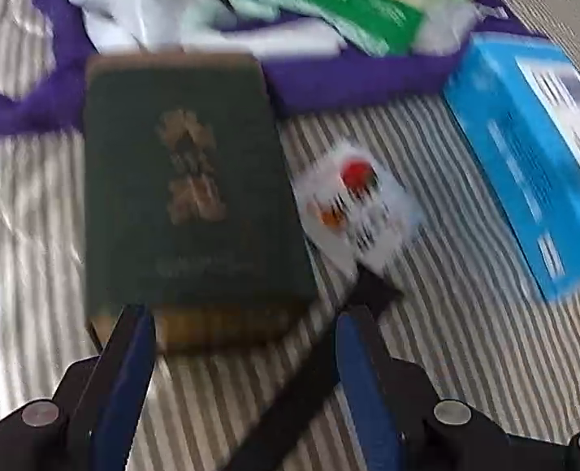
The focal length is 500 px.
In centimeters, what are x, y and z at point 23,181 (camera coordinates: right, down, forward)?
(-13.3, -2.5, 22.5)

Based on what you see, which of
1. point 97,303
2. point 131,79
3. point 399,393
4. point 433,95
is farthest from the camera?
point 433,95

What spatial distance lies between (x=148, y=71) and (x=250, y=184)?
68mm

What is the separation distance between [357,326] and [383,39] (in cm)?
25.3

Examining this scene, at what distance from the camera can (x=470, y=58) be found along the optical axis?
28.1 cm

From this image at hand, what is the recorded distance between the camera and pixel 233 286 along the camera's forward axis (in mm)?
160

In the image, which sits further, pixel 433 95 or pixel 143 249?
pixel 433 95

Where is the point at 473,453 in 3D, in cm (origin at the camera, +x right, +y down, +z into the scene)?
(3.0, 3.5, 7.1)

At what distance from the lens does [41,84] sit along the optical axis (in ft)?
0.673

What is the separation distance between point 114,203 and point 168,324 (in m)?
0.045

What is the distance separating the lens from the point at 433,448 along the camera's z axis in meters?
0.077

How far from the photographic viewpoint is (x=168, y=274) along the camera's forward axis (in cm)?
15.6

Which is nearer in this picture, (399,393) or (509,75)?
(399,393)

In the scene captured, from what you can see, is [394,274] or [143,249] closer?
[143,249]

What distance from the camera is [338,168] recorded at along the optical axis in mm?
266

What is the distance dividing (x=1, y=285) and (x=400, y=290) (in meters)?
0.191

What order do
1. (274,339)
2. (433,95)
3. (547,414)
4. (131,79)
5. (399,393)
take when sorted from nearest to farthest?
(399,393) < (131,79) < (274,339) < (547,414) < (433,95)

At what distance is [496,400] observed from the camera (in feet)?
0.759

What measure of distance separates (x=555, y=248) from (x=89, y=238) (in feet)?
0.756

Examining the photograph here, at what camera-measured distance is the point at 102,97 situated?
184 millimetres

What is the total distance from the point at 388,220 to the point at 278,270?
4.44 inches

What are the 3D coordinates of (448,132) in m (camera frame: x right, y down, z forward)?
(0.105, -0.065, 0.312)

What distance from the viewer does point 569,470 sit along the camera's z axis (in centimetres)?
6.9
